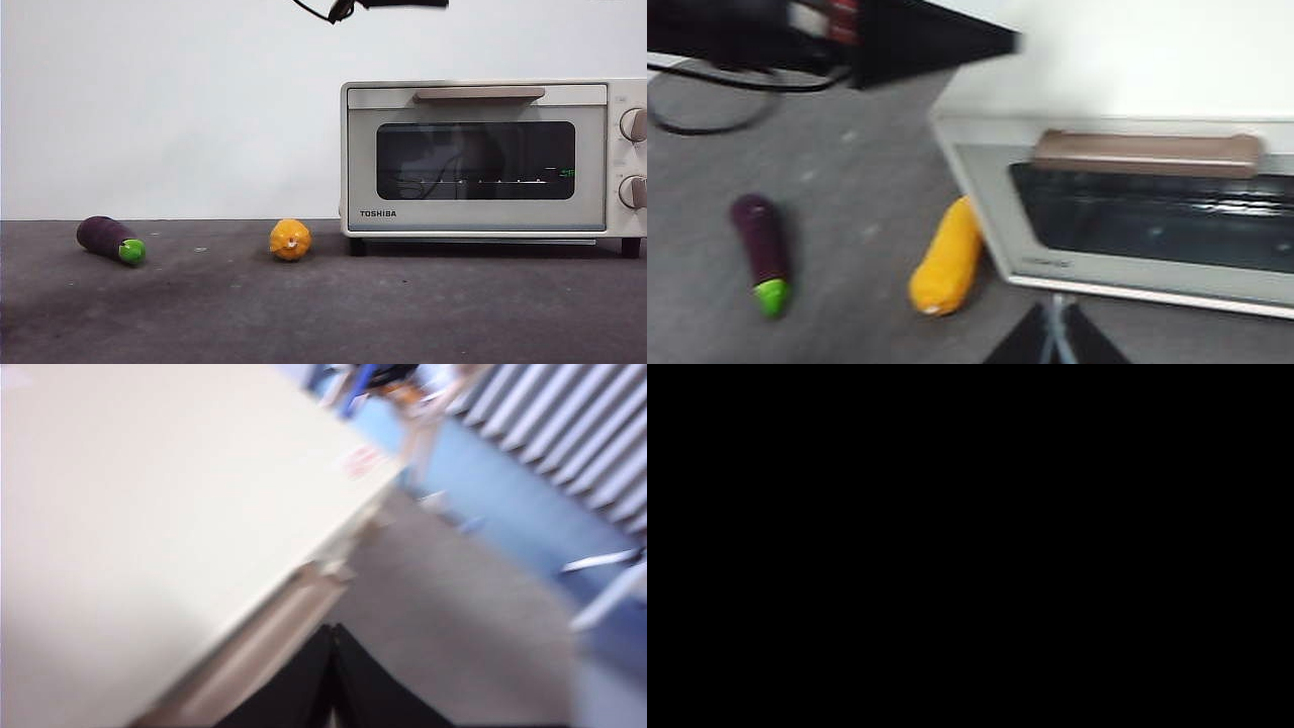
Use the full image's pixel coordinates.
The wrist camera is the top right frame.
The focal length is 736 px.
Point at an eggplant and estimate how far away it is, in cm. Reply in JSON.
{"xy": [764, 248], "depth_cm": 69.3}
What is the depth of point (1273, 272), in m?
0.485
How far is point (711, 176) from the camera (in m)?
0.846
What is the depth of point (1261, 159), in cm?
41.8
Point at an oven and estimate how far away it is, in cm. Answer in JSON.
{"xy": [1261, 138], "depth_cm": 40.7}
